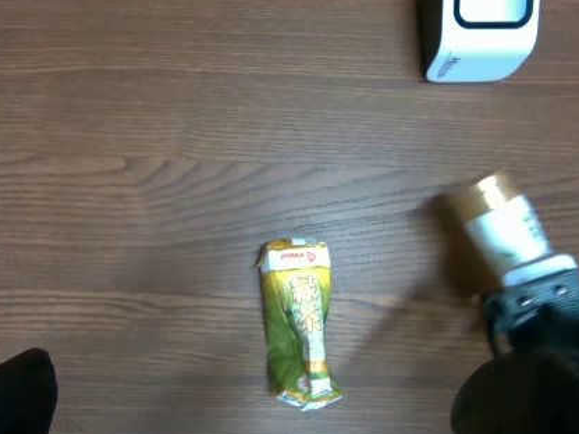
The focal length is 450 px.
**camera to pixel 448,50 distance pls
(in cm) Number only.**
39.9

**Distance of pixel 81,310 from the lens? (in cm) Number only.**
39.3

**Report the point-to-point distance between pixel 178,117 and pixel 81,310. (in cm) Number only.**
19.5

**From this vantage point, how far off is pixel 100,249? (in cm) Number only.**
40.2

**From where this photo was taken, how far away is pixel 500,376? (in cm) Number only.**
22.1

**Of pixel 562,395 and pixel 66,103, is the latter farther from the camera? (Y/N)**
Y

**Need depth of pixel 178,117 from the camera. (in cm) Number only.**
42.5

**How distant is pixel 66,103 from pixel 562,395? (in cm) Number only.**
44.7

